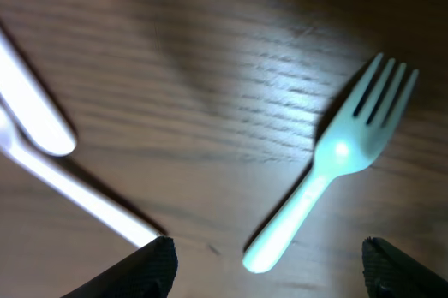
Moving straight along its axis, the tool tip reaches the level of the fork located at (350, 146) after 29 mm.
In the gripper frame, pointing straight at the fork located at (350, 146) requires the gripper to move up.
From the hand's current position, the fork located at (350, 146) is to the right.
